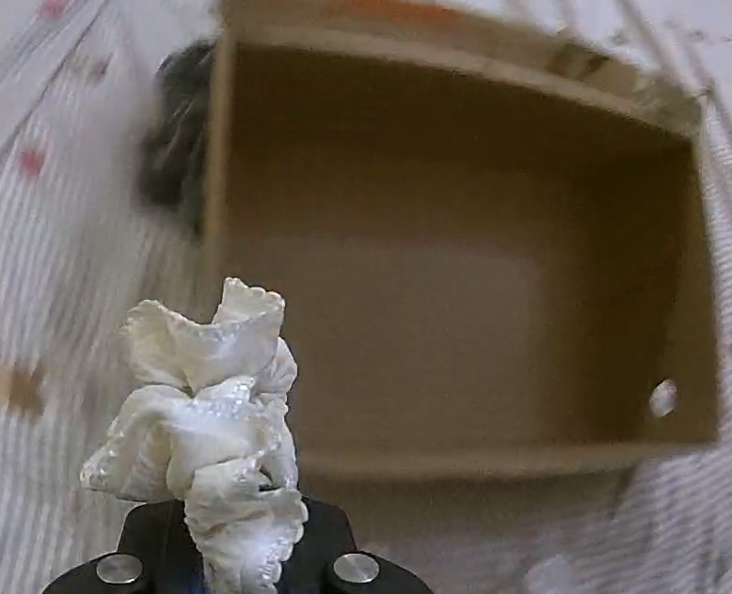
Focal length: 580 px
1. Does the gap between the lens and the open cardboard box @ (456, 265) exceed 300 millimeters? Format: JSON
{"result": true}
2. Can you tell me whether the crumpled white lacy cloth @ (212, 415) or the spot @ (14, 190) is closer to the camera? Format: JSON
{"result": "crumpled white lacy cloth"}
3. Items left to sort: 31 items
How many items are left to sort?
There are 31 items left to sort.
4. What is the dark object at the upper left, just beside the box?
A dark grey, crumpled, fabric-like item
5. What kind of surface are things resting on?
A pale striped cloth with coloured spots
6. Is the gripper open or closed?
The gripper is closed around a crumpled white item.
